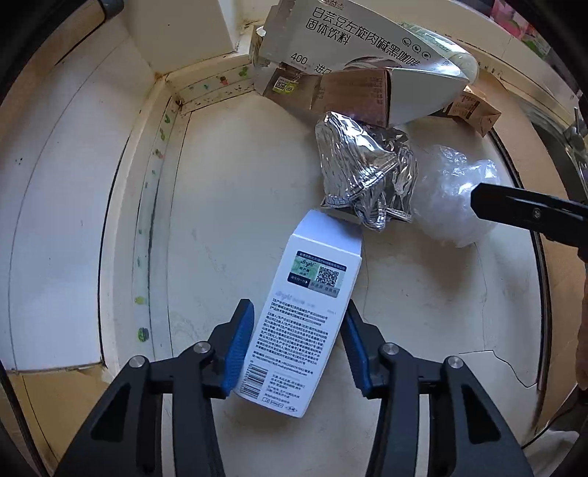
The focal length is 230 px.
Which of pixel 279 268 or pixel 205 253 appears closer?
pixel 279 268

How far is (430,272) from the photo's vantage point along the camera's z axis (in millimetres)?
128

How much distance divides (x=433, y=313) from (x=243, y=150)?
7.02 inches

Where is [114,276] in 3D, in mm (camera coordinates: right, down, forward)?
(-110, 17, 108)

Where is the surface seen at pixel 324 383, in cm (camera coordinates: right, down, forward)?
(1.9, 8.2, 11.9)

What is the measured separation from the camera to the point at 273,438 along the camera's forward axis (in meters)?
0.111

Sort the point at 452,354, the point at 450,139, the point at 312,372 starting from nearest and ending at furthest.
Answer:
the point at 312,372 < the point at 452,354 < the point at 450,139

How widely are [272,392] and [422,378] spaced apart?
0.207 feet

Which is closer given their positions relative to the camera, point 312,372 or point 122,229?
point 312,372

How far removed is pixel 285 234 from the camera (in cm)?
14.2

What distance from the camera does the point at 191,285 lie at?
14.0 cm

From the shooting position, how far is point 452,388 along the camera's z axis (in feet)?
0.168

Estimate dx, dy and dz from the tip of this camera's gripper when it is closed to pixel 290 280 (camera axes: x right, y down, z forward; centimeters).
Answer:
(-0.1, -2.1, -3.3)

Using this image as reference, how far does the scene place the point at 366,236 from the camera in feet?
0.448

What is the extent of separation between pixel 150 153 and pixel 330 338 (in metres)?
0.185

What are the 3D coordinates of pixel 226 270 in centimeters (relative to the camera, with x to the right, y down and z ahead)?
(-4.2, 1.4, 14.0)

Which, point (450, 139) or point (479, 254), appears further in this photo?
point (450, 139)

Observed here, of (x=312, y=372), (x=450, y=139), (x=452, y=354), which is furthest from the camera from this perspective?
(x=450, y=139)

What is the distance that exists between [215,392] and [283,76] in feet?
0.722

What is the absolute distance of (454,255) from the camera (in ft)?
0.421

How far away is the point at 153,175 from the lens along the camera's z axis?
15.1 cm

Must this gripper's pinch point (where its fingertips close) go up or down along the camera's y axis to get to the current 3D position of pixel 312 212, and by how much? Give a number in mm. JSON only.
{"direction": "up", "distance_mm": 56}

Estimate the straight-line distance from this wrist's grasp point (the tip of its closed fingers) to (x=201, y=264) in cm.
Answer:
6.6

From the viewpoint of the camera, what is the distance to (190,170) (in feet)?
0.528

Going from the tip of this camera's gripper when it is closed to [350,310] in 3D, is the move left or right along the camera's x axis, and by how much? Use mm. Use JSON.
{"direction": "right", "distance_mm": 27}

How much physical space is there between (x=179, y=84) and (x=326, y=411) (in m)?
0.292

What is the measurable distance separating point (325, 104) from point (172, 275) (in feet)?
0.534
